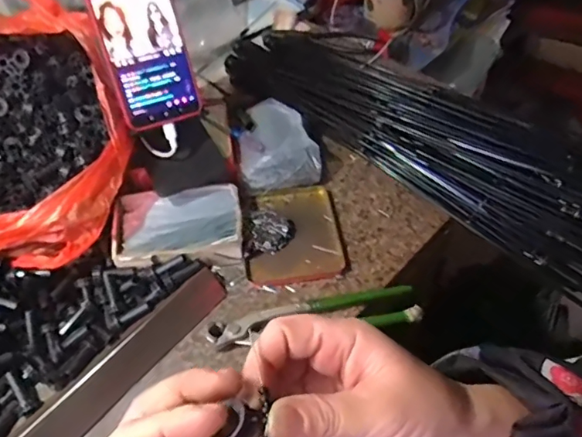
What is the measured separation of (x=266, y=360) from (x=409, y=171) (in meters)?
0.392

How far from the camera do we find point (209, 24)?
736 millimetres

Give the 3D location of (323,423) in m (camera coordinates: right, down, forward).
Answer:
(0.014, 0.085, 0.211)

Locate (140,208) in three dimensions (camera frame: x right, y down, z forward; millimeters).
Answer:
(-159, -10, 545)

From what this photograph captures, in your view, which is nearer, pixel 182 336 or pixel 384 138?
pixel 182 336

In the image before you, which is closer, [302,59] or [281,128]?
[281,128]

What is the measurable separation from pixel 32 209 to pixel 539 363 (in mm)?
430

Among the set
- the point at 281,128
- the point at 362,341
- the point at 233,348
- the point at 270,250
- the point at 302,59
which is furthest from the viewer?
the point at 302,59

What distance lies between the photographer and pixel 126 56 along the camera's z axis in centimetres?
49.0

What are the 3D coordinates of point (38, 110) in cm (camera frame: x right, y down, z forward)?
(-25.5, -10.9, 52.3)

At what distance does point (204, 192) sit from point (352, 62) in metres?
0.314

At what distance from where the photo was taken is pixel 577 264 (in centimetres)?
50.5

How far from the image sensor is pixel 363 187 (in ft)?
1.948

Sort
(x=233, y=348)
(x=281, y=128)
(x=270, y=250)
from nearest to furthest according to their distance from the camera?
(x=233, y=348), (x=270, y=250), (x=281, y=128)

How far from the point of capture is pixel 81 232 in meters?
0.494

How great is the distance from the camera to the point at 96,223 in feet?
1.618

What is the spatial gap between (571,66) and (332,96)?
3.602ft

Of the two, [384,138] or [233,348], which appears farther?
[384,138]

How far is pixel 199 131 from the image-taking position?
57.8 centimetres

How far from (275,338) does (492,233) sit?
36.8 cm

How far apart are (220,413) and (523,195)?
0.440 m

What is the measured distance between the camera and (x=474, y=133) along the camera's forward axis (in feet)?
1.948

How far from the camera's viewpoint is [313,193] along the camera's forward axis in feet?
1.928
